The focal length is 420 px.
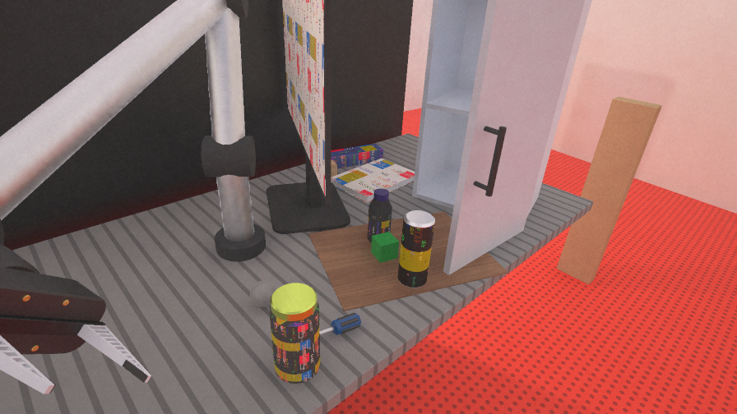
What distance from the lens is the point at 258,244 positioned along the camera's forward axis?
796 mm

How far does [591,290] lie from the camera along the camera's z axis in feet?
7.296

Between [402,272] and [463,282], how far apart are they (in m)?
0.120

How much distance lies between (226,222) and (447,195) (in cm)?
53.7

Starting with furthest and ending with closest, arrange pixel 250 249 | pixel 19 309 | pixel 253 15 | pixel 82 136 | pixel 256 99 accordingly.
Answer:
pixel 256 99
pixel 253 15
pixel 250 249
pixel 82 136
pixel 19 309

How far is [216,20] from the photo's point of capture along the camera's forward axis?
0.651m

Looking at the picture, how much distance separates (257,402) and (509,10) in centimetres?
62.5

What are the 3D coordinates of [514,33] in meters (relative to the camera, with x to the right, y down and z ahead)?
(0.212, -0.252, 0.605)

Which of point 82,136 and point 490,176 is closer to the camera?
point 82,136

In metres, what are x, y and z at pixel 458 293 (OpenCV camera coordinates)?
(0.159, 0.153, 0.738)

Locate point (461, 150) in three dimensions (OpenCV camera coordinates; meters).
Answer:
(0.251, -0.153, 1.134)

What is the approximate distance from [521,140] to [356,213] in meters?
0.397

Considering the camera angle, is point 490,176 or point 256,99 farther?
point 256,99

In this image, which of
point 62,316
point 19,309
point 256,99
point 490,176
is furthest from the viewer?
point 256,99

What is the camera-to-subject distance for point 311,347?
0.537m

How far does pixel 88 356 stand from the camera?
23.12 inches

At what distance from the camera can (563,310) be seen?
207.5 cm

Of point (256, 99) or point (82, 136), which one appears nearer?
point (82, 136)

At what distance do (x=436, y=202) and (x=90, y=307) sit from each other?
778 mm

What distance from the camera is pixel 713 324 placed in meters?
2.035

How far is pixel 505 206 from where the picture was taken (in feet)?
2.677

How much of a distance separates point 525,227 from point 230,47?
2.325 feet

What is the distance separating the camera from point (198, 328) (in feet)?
2.100
